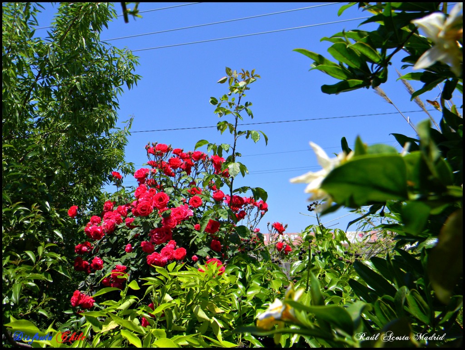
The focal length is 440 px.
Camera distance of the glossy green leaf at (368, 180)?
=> Roughly 37 cm
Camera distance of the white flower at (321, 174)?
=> Roughly 40 cm
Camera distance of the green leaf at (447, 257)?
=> Roughly 38 cm
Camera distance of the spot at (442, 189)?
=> Roughly 38 cm
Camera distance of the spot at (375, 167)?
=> Roughly 36 cm
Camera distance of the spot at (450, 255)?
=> Roughly 38 cm
